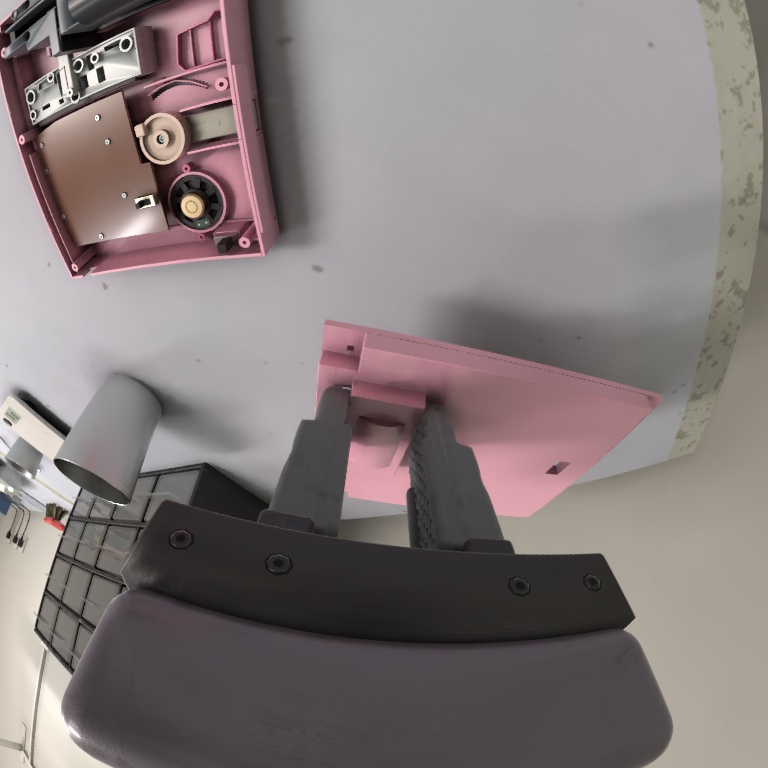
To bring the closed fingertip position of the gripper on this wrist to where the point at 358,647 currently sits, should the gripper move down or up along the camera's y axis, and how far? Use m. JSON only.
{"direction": "down", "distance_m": 0.021}

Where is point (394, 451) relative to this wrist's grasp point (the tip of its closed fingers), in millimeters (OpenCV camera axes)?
(6, 13, 11)

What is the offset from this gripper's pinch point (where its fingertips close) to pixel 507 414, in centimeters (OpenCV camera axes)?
(5.4, -0.4, -0.2)

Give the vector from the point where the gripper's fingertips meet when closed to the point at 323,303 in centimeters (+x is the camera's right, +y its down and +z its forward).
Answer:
(-3.2, -6.1, 4.5)

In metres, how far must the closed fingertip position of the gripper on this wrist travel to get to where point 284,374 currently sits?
0.115

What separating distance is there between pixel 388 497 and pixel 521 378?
12.3 centimetres

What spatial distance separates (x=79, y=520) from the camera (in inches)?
17.02

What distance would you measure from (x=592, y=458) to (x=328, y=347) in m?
0.147

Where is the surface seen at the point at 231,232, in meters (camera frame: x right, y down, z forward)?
(-0.071, -0.070, 0.153)

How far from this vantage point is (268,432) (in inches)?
11.87

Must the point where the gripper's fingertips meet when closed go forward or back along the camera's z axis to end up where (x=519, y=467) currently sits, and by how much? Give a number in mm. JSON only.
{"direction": "forward", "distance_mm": 31}

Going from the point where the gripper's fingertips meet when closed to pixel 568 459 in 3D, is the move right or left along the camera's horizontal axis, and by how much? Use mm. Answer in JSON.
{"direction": "right", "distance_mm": 98}

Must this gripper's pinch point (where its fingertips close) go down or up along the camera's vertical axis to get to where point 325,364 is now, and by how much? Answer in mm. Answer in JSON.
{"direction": "up", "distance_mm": 24}

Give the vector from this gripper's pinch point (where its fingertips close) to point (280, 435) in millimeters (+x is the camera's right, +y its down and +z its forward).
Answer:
(-86, 27, 151)

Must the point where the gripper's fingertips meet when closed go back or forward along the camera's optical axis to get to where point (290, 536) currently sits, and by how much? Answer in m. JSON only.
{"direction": "back", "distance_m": 0.092}

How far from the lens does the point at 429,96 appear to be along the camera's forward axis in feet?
0.375

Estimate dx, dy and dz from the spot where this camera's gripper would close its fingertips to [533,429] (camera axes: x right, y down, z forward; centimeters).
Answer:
(6.9, 0.4, 0.5)

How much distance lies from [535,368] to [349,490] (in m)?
0.133

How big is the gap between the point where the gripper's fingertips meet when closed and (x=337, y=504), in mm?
68

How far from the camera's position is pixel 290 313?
0.204 meters
